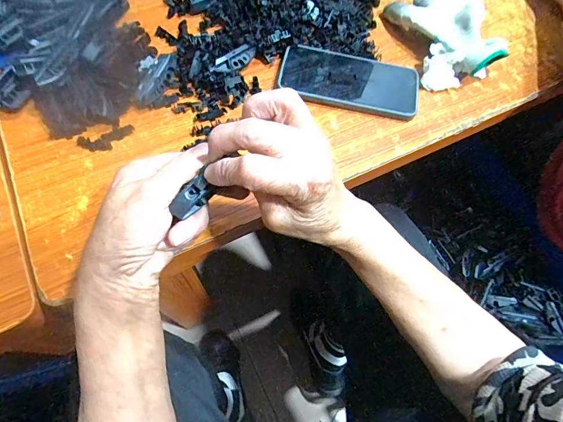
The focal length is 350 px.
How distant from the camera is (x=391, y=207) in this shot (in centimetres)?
80.2

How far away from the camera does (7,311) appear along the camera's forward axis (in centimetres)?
30.2

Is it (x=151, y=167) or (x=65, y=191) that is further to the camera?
(x=65, y=191)

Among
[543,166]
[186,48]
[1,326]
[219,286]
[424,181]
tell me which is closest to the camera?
[1,326]

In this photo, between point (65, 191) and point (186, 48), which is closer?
point (65, 191)

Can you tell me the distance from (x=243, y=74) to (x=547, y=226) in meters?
0.634

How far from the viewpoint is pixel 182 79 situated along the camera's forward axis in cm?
41.2

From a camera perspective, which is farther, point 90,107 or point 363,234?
point 90,107

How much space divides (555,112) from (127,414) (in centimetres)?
67.5

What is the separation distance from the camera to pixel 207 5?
46.6 centimetres

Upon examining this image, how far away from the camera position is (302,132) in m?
0.242

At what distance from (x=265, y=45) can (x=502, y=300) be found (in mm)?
652

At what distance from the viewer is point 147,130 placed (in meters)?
0.387

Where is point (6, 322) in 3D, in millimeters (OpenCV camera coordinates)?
(-232, 93, 297)

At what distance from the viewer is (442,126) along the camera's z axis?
41.2 cm

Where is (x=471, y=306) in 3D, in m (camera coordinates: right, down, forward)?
(0.175, 0.088, 0.326)

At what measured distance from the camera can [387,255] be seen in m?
0.299

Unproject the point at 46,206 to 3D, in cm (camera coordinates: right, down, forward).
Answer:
(-22.8, -0.4, 34.2)

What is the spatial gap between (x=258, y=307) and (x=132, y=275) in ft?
2.220

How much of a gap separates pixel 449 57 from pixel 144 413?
487 millimetres

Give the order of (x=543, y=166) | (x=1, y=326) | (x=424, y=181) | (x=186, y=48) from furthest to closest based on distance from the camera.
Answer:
(x=424, y=181) → (x=543, y=166) → (x=186, y=48) → (x=1, y=326)

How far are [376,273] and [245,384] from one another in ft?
2.182

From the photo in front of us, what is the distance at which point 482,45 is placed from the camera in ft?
1.453
